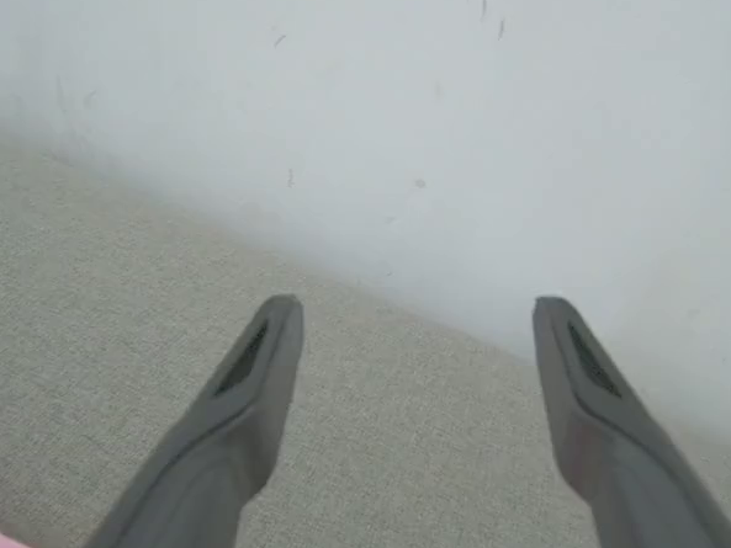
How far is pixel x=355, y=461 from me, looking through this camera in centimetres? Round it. 33 cm
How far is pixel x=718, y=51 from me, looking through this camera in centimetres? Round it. 38 cm
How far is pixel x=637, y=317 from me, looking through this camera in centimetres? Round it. 52 cm
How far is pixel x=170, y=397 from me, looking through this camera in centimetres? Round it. 34 cm
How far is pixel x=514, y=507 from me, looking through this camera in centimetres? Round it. 33 cm
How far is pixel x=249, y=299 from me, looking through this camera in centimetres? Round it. 42 cm
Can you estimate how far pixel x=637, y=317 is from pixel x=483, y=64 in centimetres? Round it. 26 cm
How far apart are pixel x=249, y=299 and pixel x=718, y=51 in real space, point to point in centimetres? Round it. 36 cm
